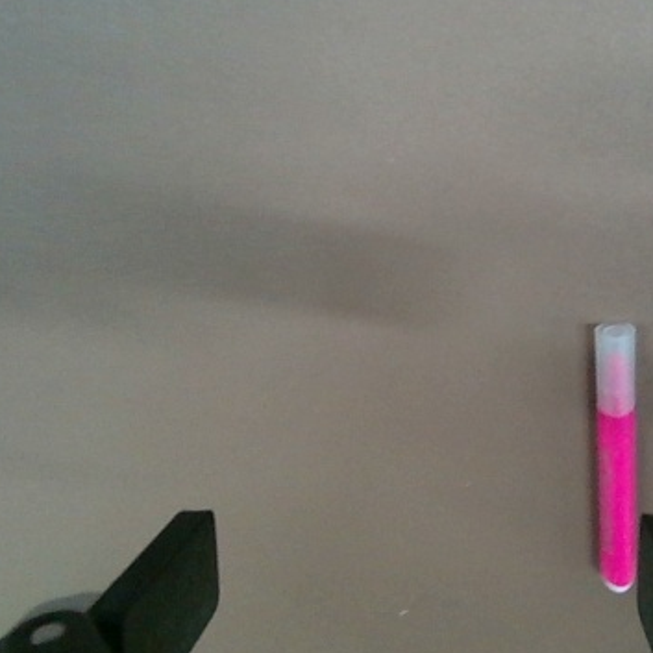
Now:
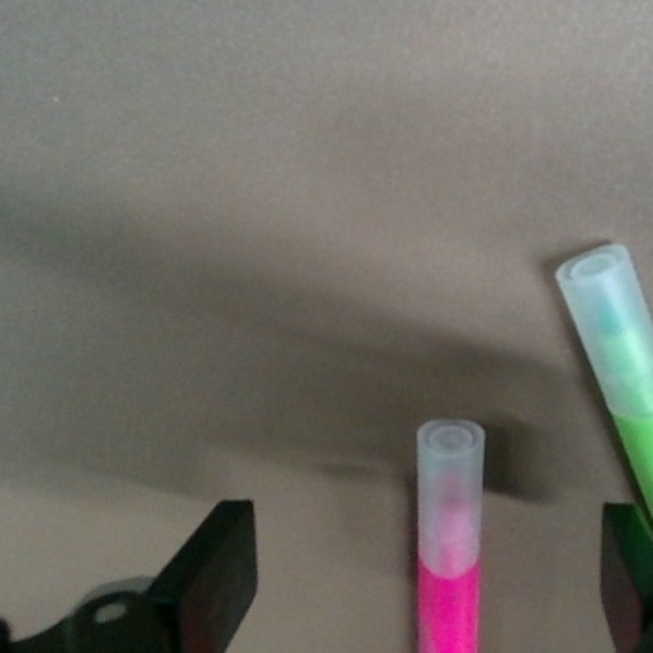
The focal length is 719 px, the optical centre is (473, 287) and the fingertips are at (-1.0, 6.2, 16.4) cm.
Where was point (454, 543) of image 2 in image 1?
[620, 395]
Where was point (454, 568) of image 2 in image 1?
[620, 411]
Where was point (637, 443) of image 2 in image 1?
out of view
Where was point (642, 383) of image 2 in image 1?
out of view
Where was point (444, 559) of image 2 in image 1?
[614, 405]
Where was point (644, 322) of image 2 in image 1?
out of view
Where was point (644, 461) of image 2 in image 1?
out of view
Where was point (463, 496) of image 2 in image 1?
[624, 367]
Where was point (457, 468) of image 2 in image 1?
[620, 350]
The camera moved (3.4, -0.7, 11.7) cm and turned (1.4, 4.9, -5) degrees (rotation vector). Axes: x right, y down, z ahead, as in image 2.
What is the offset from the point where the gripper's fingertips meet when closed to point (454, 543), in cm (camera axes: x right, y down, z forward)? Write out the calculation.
In image 1: (620, 395)
Lens distortion: small
Without the rotation = (620, 395) rotated by (-1.4, -4.9, 5) degrees = (547, 421)
Parallax in y = 421 - 543 = -122 px
Pixels from centre = 421 - 287 = 134 px
Depth = (focal length * move down - pixels from centre * move ahead) / parallax = (719 * (-0.7) - 134 * 11.7) / (-122) = (-503.3 - 1567.8) / (-122) = -2071.1 / (-122) = 17.0 cm
Right of the camera = (x - centre x) * depth / focal length = (454 - 473) * 17.0 / 719 = -0.4 cm
Down from the camera = (y - centre y) * depth / focal length = (543 - 287) * 17.0 / 719 = 6.1 cm
Offset = (right, down, depth) - fingertips = (-0.4, 6.1, 17.0) - (-1.0, 6.2, 16.4) = (0.6, -0.1, 0.6) cm
Between the fingers? maybe
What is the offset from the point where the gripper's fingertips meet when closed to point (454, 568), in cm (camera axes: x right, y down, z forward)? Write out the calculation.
In image 1: (620, 411)
Lens distortion: small
Without the rotation = (620, 411) rotated by (-1.4, -4.9, 5) degrees = (546, 437)
Parallax in y = 437 - 568 = -131 px
Pixels from centre = 437 - 287 = 150 px
Depth = (focal length * move down - pixels from centre * move ahead) / parallax = (719 * (-0.7) - 150 * 11.7) / (-131) = (-503.3 - 1755) / (-131) = -2258.3 / (-131) = 17.2 cm
Right of the camera = (x - centre x) * depth / focal length = (454 - 473) * 17.2 / 719 = -0.5 cm
Down from the camera = (y - centre y) * depth / focal length = (568 - 287) * 17.2 / 719 = 6.7 cm
Offset = (right, down, depth) - fingertips = (-0.5, 6.7, 17.2) - (-1.0, 6.2, 16.4) = (0.5, 0.5, 0.8) cm
Between the fingers? maybe
